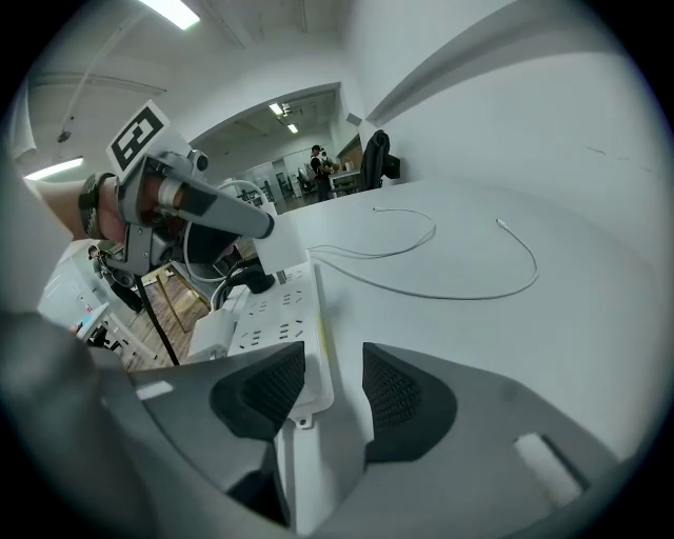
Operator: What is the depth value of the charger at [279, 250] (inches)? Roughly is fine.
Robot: It's 6 inches away.
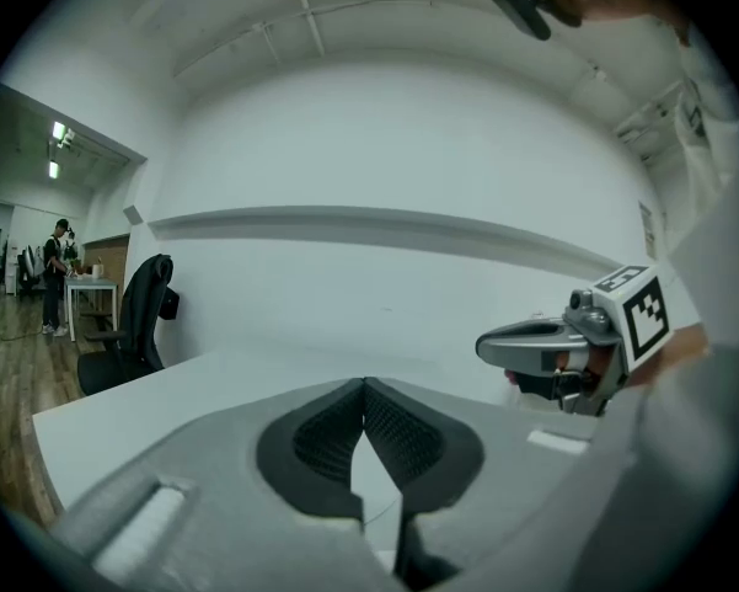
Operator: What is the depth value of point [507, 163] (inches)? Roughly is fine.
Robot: It's 31 inches away.
